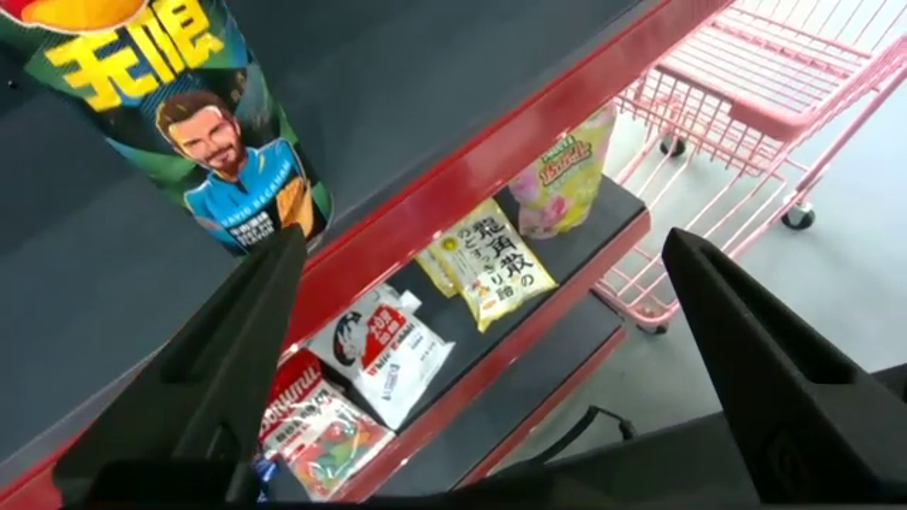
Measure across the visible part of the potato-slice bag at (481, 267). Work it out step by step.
Actual size ≈ 12.0 cm
Edges: (455, 284), (523, 242)
Size in the image = √((523 − 455)² + (284 − 242)²) = 80 px
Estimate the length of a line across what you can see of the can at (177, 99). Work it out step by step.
Actual size ≈ 6.5 cm
Edges: (126, 158), (238, 30)
Size in the image = √((238 − 126)² + (158 − 30)²) = 170 px
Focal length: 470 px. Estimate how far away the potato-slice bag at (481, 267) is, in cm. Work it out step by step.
Distance = focal length × actual size ÷ size in the image = 470 × 12.0 ÷ 80 = 70.5 cm
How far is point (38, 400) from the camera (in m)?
0.239
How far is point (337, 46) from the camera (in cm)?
34.8
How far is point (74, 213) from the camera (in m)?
0.305
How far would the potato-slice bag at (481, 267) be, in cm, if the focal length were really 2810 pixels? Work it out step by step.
Distance = focal length × actual size ÷ size in the image = 2810 × 12.0 ÷ 80 = 421.5 cm
